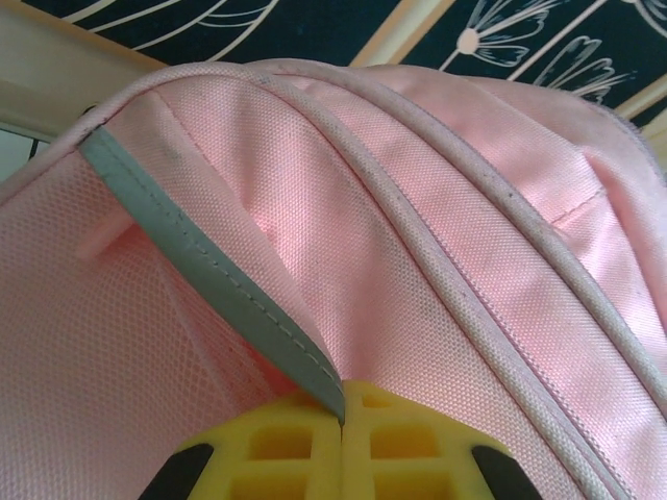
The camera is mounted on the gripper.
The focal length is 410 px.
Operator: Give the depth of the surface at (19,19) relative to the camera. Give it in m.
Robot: about 0.317 m
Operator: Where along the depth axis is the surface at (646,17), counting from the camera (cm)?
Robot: about 41.9 cm
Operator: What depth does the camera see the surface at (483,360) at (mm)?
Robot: about 113 mm
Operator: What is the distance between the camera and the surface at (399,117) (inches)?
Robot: about 6.0 in
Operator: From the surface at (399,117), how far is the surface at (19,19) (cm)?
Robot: about 34.0 cm
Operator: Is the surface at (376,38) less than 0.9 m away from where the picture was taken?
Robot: yep
